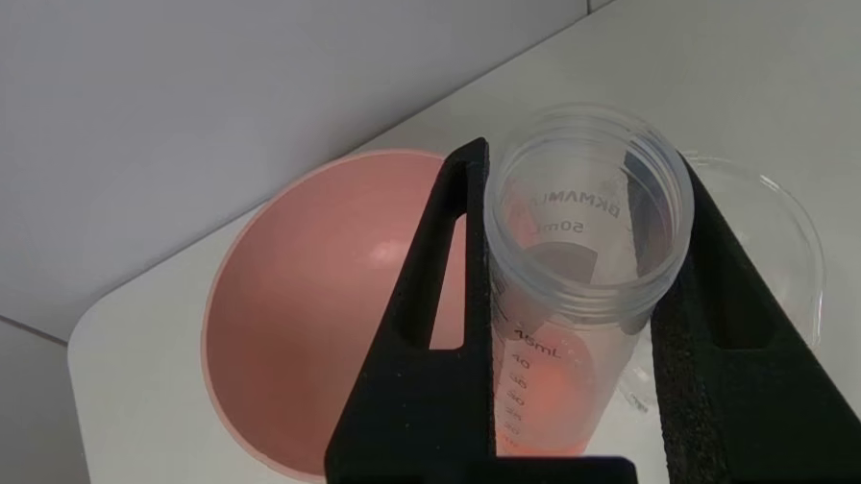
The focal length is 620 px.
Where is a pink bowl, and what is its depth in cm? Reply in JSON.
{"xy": [309, 267], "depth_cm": 31.9}
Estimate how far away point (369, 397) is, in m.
0.07
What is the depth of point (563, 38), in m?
0.43
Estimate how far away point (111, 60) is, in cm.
27.7
